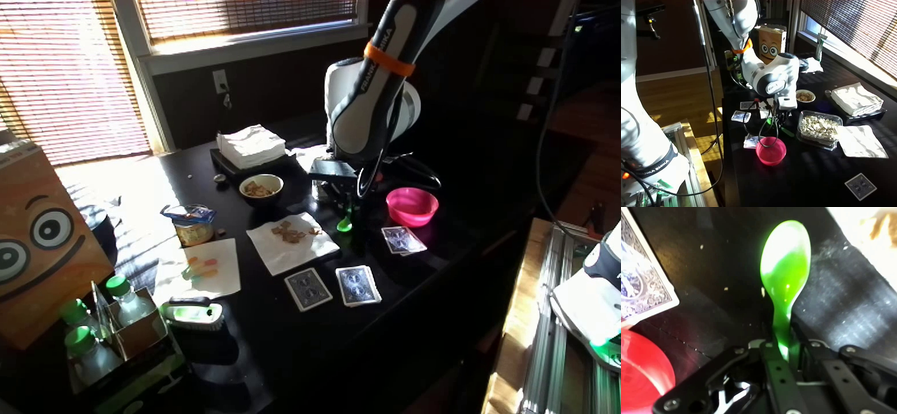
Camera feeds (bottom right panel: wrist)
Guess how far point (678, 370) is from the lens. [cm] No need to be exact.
Roughly 20 cm.
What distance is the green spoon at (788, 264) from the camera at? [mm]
145 mm or so.
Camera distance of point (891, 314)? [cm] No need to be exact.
Maybe 18 cm.
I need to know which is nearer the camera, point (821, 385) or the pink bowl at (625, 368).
Point (821, 385) is in front.
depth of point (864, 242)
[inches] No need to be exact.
About 6 in.
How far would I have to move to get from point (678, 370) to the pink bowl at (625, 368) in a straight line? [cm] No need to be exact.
Roughly 5 cm.
